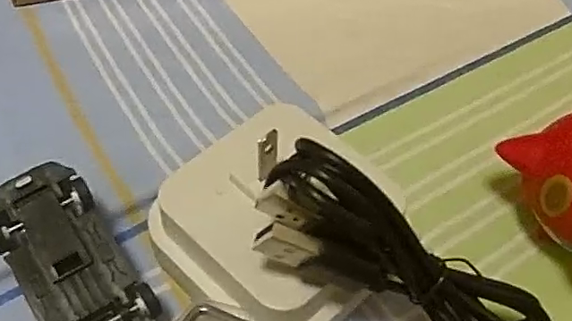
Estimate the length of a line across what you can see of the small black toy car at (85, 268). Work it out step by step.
Real size ≈ 3.1 cm
Edge pixels: (27, 305), (122, 246)
Size in the image = √((122 − 27)² + (305 − 246)²) = 112 px
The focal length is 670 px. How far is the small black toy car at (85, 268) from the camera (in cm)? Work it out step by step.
Distance from the camera = focal length × real size ÷ size in the image = 670 × 3.1 ÷ 112 = 18.5 cm
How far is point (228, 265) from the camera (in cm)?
17.2
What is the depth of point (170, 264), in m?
0.193
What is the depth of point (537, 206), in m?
0.189
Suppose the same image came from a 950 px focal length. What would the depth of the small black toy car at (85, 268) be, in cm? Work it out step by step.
Distance from the camera = focal length × real size ÷ size in the image = 950 × 3.1 ÷ 112 = 26.3 cm
